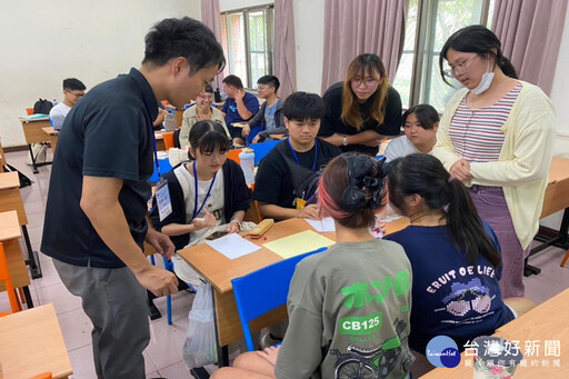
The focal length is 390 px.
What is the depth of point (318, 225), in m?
1.975
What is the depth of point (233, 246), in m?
1.784
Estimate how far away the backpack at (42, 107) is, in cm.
635.9
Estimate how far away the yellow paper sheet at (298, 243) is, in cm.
177.5
